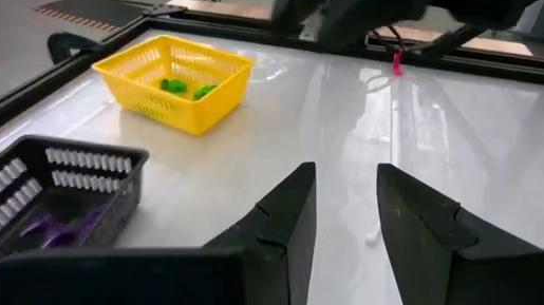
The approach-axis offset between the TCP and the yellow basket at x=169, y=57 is 0.372 metres.
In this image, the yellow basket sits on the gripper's left.
